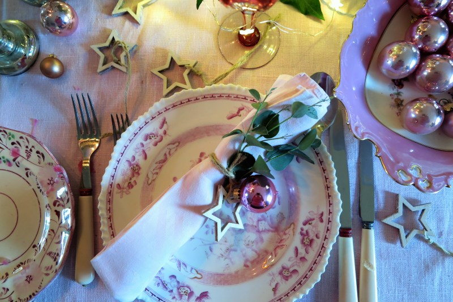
Operator: Measure the width of the pink glass bauble located at (398, 59) from the image. (Unit: centimeters)
Robot: 4.2 centimeters
Operator: what length is the eucalyptus sprig located at (270, 133)
(Unit: centimeters)
Robot: 11.0 centimeters
Operator: For the eucalyptus sprig located at (270, 133), is its width over 3 centimeters?
Robot: Yes
Operator: Quick check: width of the shiny pink ornament located at (422, 116) (centimeters)?
Robot: 4.0 centimeters
Operator: What would the silver dinner fork located at (86, 192) measure tip to tip (centimeters)?
Robot: 20.1 centimeters
Operator: Could you tell me how far apart the shiny pink ornament located at (422, 116) and the silver dinner fork located at (86, 192) really are (centimeters)?
Robot: 34.8 centimeters
